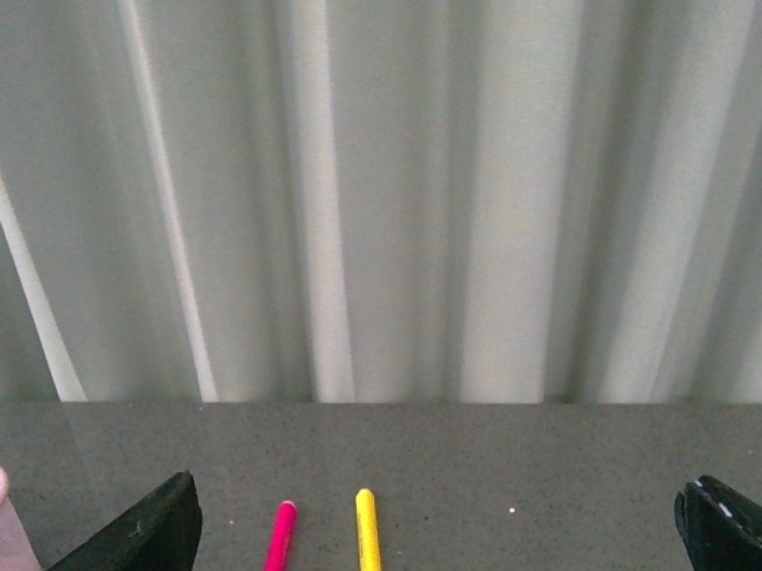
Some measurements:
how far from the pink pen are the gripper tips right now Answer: The gap is 374 mm.
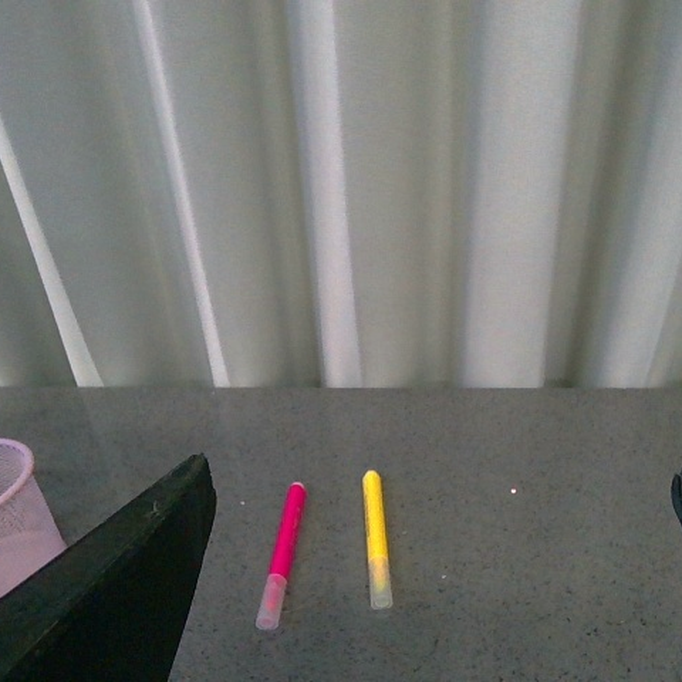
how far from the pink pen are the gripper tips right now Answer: The gap is 371 mm.
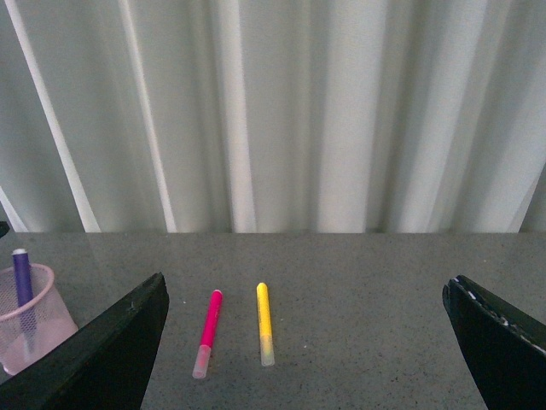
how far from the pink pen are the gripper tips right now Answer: The gap is 366 mm.
